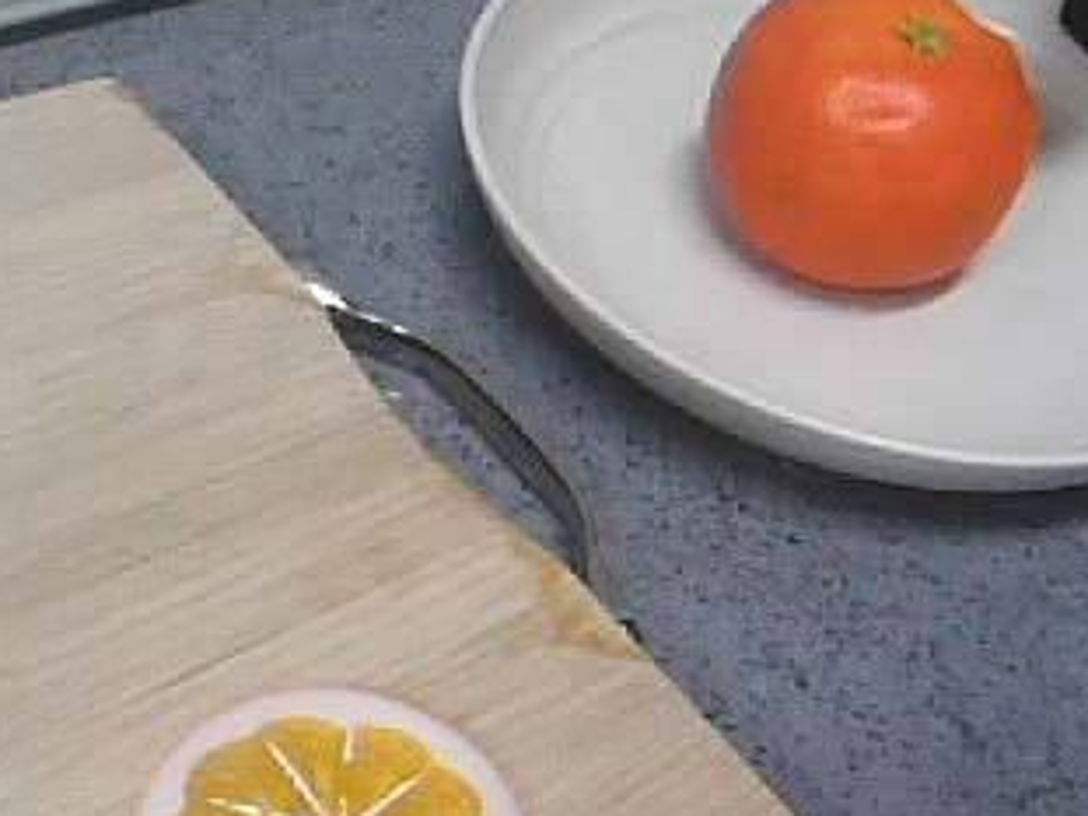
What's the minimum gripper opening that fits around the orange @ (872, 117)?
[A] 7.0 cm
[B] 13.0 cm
A
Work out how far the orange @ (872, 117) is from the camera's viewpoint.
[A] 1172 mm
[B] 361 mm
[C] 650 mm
B
